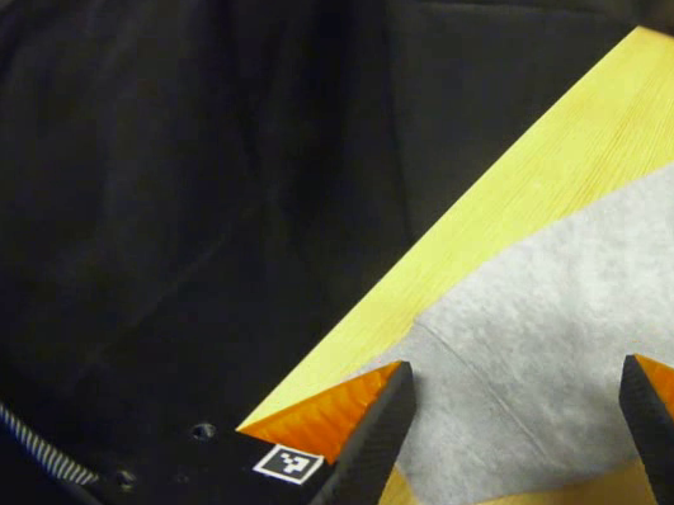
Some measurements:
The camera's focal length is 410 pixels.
From this vantage point, how far off is the yellow wooden table seen at x=625, y=114?
25.8 cm
I need to know: is point x=533, y=46 nearer the camera than point x=442, y=504 is?
nope
Of point x=410, y=388 and point x=245, y=334, which one is farther from the camera?
point x=245, y=334
Of point x=446, y=38 and point x=368, y=327, which is a longer way from the camera?
point x=446, y=38
For this image, determine the depth of point x=361, y=140.
63.3 cm
Could you tell me how far apart point x=245, y=334 and point x=368, y=327 really are?
37.6 cm
Calculate the distance from the yellow wooden table seen at x=625, y=114 to point x=533, y=46.
31.7 cm
